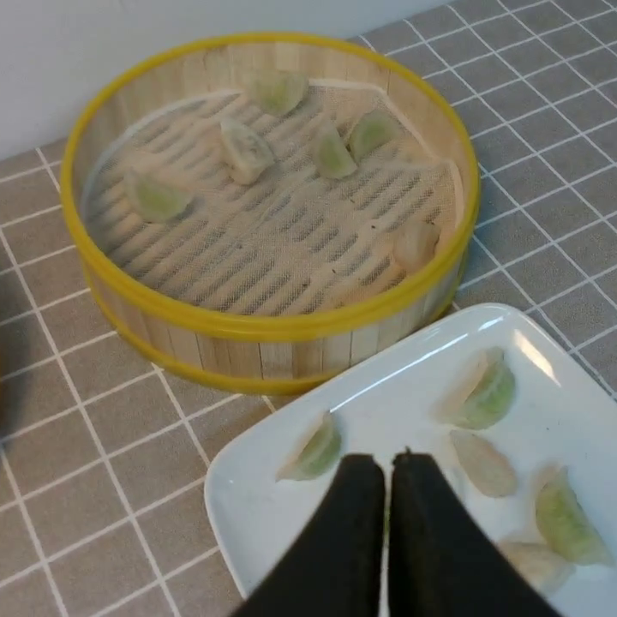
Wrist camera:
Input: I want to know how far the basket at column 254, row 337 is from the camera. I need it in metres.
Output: 0.416 m
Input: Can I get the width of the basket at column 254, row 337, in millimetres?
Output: 263 mm
